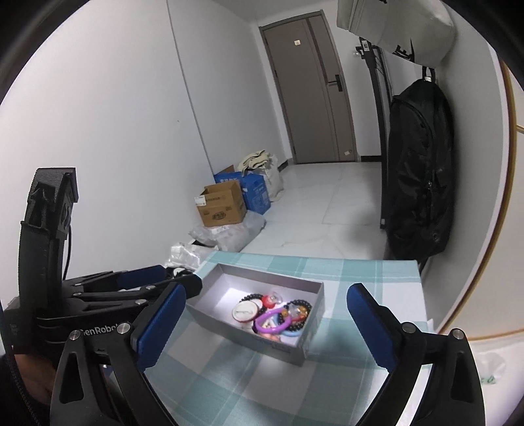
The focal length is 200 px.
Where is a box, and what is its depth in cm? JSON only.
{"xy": [221, 204], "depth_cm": 117.3}
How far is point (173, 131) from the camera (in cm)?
105.3
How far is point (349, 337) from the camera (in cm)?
22.0
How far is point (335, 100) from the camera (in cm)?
189.7
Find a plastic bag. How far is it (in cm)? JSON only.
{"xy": [230, 237], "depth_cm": 112.9}
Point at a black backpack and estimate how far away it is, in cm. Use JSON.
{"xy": [421, 163], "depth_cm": 29.2}
